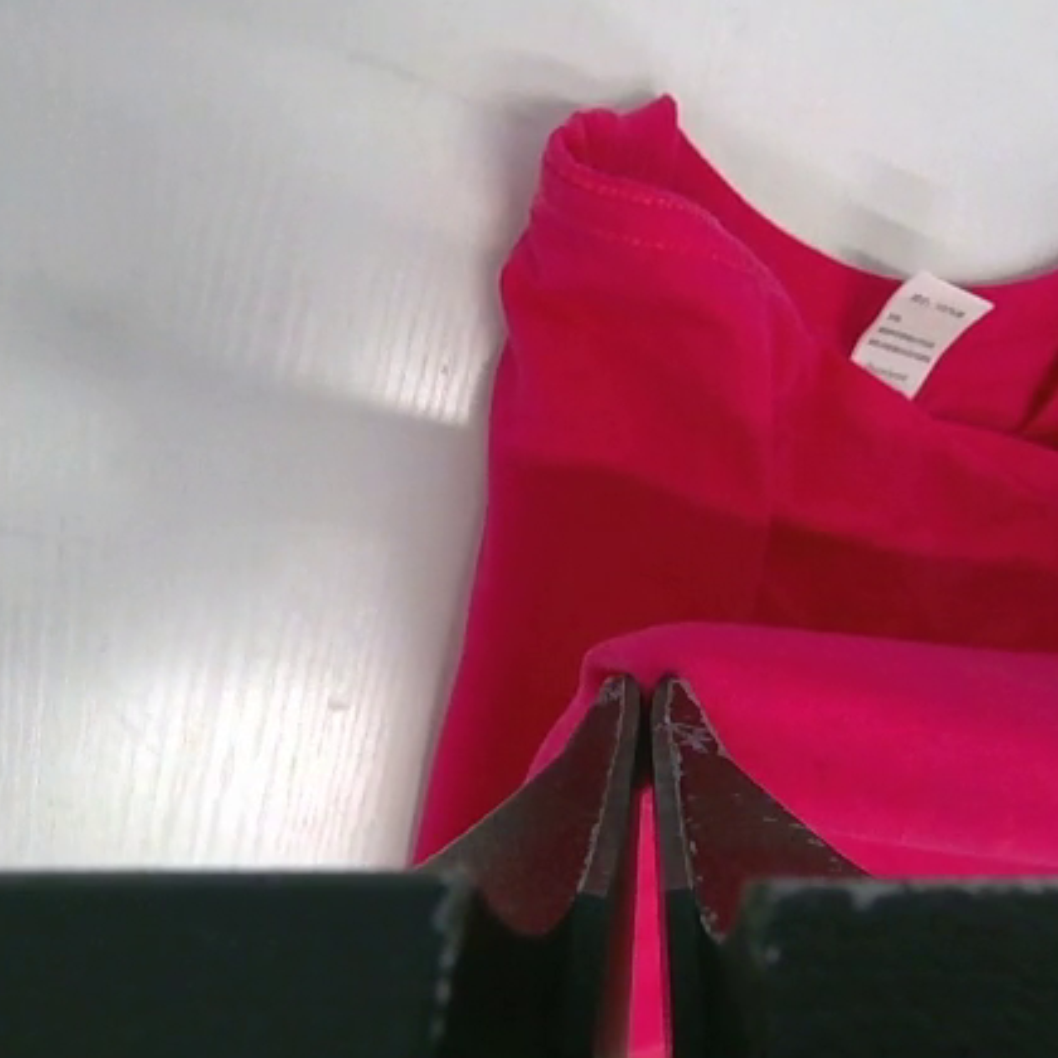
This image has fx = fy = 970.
Does the white label at (x=928, y=313) measure less than 2 inches from side to side?
yes
The white label at (x=928, y=313) — depth in inches?
10.0 inches
